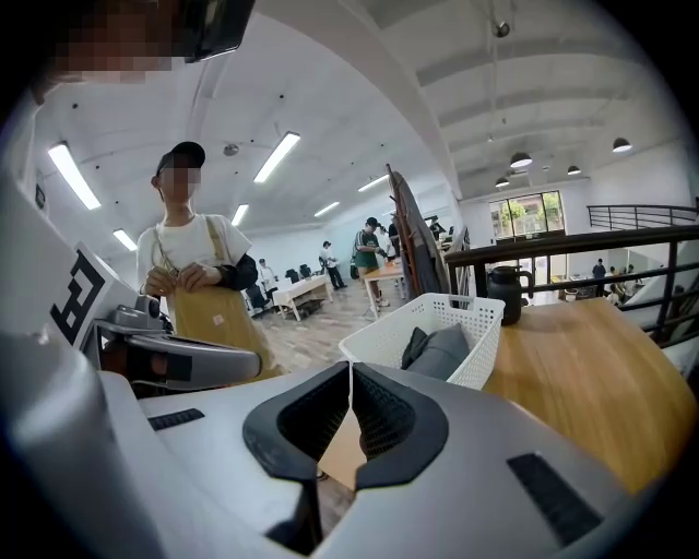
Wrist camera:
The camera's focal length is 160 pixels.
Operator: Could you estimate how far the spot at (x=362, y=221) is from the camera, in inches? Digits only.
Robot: 212.8
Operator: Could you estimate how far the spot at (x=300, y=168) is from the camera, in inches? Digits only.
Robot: 142.0
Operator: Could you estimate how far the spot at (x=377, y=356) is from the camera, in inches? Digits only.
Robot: 16.5
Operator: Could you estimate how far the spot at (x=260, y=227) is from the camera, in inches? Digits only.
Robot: 197.9
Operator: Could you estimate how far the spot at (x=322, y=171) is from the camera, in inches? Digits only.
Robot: 160.4
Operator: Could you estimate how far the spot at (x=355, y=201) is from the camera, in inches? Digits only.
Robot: 207.4
